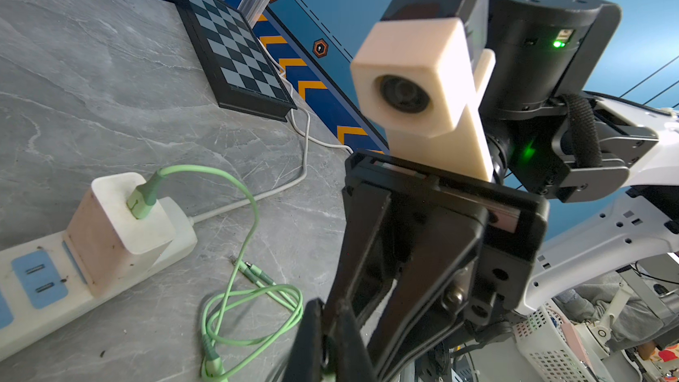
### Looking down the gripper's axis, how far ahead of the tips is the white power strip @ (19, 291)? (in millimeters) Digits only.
46

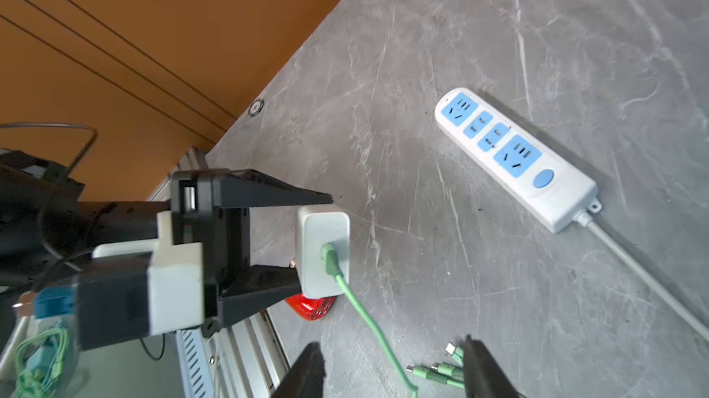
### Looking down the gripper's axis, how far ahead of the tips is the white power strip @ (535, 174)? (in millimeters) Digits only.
205

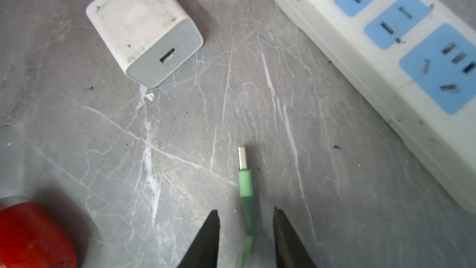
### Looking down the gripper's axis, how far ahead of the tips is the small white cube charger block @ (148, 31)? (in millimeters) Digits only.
57

